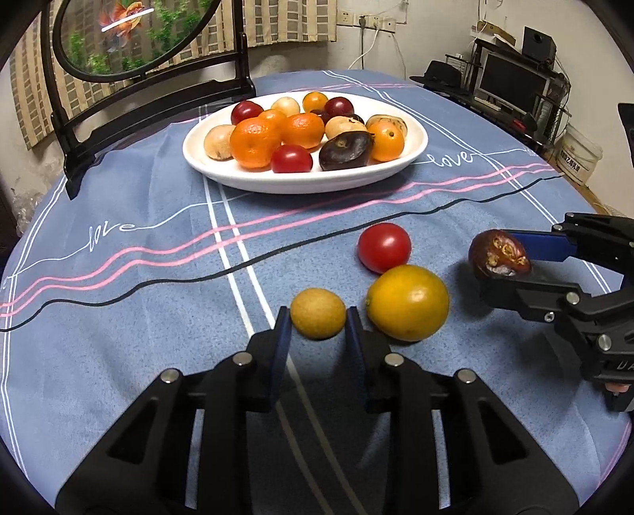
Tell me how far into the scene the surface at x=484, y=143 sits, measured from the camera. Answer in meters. 0.272 meters, roughly.
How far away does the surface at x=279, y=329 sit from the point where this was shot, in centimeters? I'd estimate 10.0 centimeters.
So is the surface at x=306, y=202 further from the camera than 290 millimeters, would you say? No.
